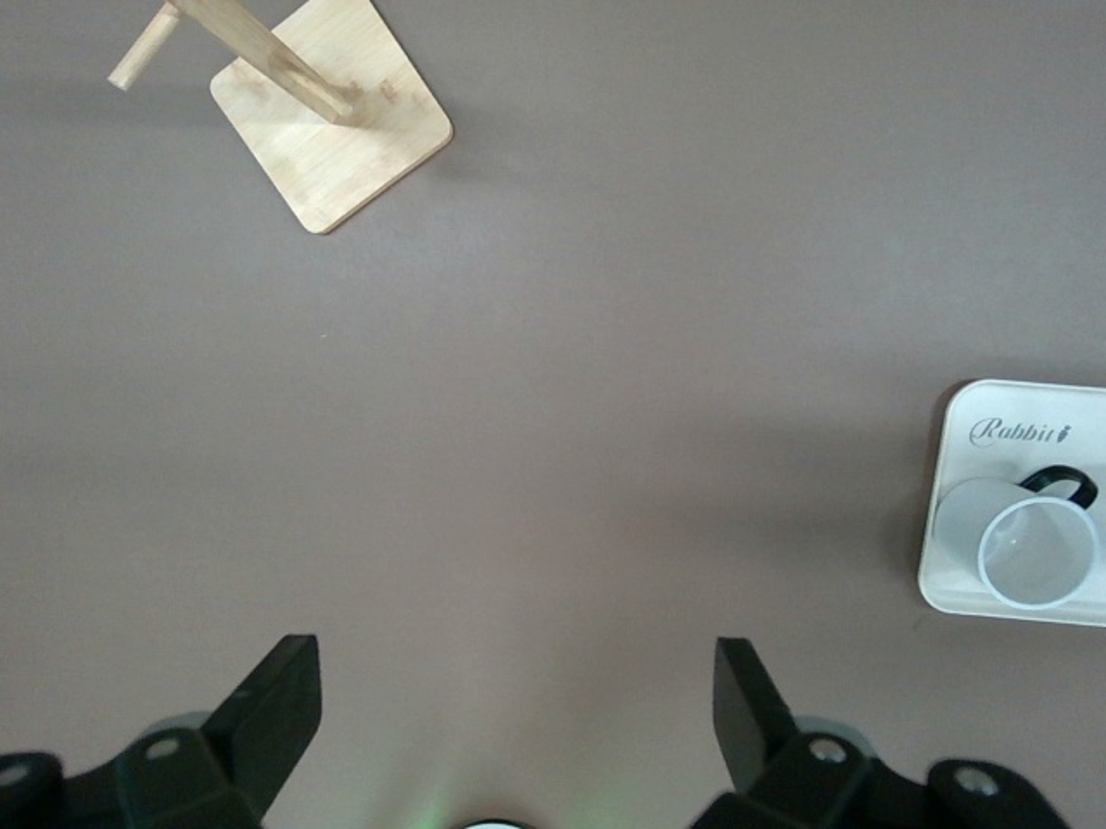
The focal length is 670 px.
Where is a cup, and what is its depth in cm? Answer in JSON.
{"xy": [1027, 543], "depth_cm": 59.1}
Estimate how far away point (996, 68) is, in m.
0.562
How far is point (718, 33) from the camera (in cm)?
56.8
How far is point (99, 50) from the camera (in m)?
0.595
